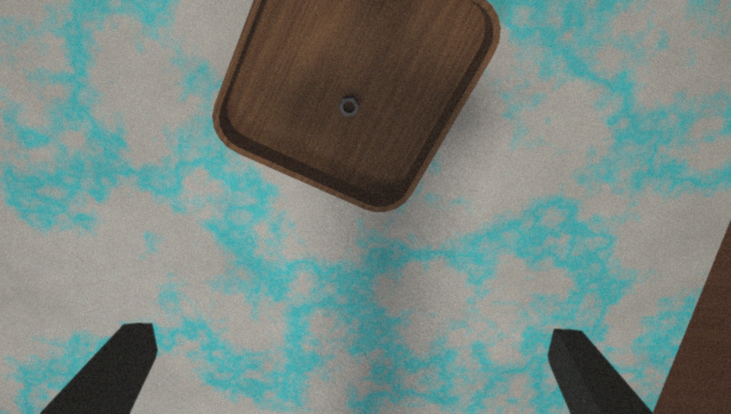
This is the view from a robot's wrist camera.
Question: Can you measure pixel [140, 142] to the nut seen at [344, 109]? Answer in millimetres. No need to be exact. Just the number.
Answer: 117

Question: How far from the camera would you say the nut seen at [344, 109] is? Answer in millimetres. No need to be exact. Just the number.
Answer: 281

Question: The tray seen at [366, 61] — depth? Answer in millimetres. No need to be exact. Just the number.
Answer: 273

